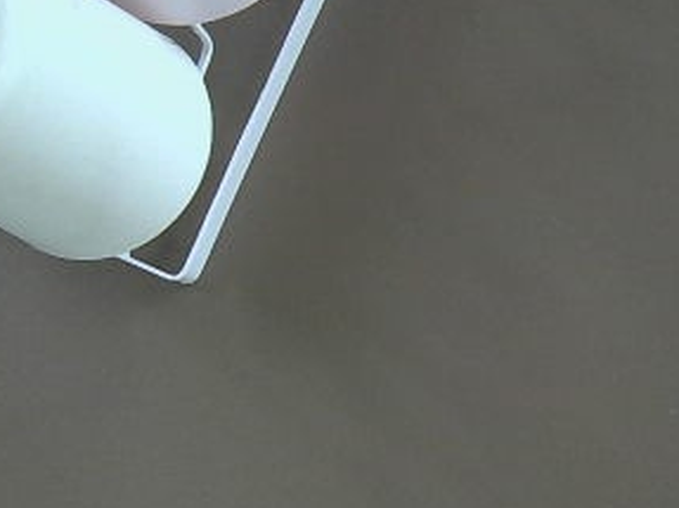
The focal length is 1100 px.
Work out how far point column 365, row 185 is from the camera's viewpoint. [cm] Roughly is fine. 41
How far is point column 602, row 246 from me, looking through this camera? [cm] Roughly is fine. 39
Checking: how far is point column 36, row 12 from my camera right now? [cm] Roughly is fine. 28
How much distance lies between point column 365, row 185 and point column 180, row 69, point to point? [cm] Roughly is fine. 10
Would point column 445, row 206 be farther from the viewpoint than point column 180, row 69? yes
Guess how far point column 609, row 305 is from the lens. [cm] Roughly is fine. 39
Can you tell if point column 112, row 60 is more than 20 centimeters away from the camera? yes
